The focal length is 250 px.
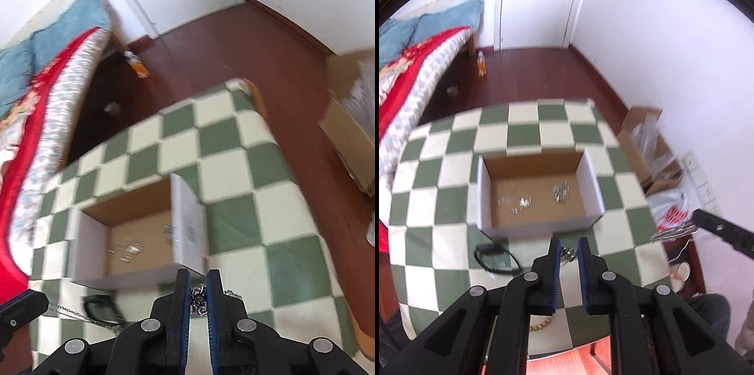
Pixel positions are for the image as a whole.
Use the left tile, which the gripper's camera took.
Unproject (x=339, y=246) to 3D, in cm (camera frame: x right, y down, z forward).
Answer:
(45.3, 16.7, 62.0)

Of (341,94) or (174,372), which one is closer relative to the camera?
(174,372)

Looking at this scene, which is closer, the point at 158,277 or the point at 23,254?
the point at 158,277

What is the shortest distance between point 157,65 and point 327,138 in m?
1.345

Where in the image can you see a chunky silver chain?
(198,302)

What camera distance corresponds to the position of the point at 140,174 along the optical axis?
45.6 cm

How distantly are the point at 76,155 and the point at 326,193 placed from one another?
1.432 metres

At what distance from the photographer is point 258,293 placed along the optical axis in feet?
0.876

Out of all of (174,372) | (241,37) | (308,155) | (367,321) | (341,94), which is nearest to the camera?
(174,372)

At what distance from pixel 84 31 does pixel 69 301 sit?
6.263 ft

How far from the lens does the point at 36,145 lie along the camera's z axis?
757 mm

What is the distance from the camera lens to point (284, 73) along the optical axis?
1.085 m

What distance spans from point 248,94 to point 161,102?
94.8cm

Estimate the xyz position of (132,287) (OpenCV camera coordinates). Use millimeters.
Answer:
(-82, 144, 335)

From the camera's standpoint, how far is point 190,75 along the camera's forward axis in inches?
55.02

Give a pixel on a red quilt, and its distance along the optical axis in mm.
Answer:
(16, 191), 621 mm

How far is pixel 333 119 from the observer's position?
2.204 ft

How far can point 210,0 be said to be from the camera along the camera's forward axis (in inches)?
70.27

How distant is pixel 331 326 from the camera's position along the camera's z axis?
0.209 metres
